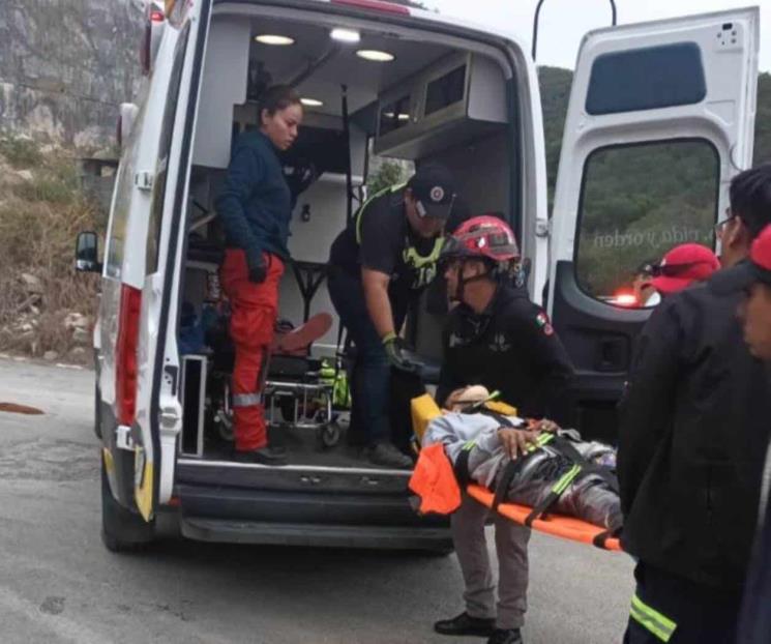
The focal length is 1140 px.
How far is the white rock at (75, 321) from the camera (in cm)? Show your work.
Opposite edges: (63, 323), (90, 323)
Physical size ≈ 35.5 cm
Size in pixels = 90 - 63 = 27 px
Distance = focal length × physical size / size in pixels = 1140 × 35.5 / 27 = 1498.9 cm
